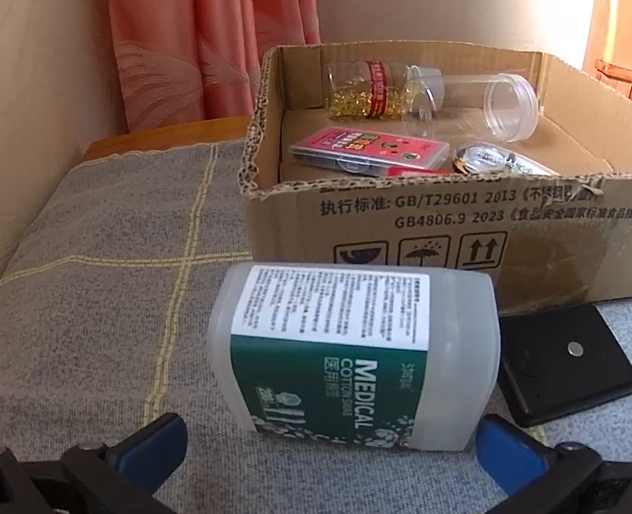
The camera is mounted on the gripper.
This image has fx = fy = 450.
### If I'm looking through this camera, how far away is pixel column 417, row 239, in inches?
The depth is 6.3 in.

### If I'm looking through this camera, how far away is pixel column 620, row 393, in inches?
The depth is 6.1 in.

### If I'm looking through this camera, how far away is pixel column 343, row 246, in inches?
The depth is 6.2 in.

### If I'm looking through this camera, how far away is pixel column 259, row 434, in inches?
The depth is 6.1 in.

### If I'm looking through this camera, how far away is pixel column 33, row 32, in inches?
The depth is 11.3 in.

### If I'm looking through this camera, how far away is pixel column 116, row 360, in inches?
The depth is 7.2 in.

